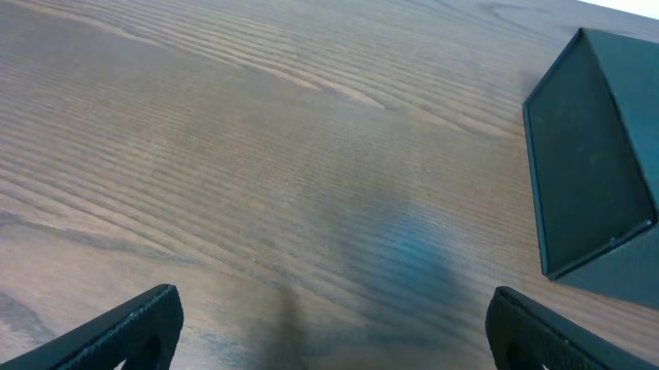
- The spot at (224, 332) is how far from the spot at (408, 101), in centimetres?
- 24.1 centimetres.
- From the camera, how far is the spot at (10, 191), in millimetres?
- 216 millimetres.
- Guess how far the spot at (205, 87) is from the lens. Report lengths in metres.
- 0.291 metres.
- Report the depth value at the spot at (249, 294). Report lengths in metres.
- 0.196 metres.
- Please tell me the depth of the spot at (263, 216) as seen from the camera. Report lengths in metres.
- 0.226 metres.
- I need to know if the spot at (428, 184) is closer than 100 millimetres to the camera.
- No.
